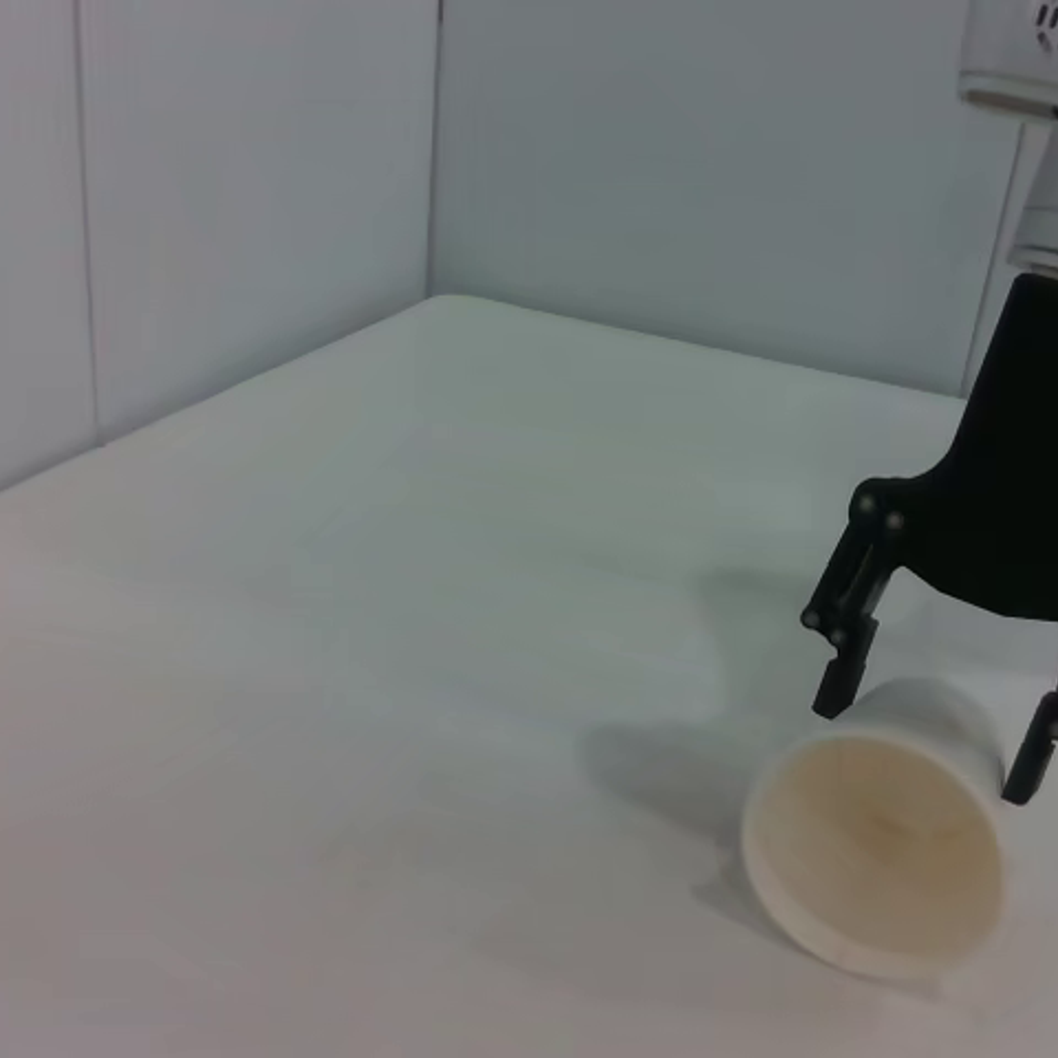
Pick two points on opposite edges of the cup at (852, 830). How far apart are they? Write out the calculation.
True size ~ 7.5 cm
Endpoints: (743, 830), (997, 830)
Size in pixels = 997 - 743 = 254 px
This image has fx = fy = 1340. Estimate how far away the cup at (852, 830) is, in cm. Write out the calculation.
Depth = focal length * true size / size in pixels = 1340 * 7.5 / 254 = 39.6 cm
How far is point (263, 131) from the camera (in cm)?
72.8
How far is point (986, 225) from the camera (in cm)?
82.3
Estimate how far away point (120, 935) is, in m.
0.363
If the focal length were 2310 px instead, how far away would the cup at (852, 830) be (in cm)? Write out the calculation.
Depth = focal length * true size / size in pixels = 2310 * 7.5 / 254 = 68.2 cm
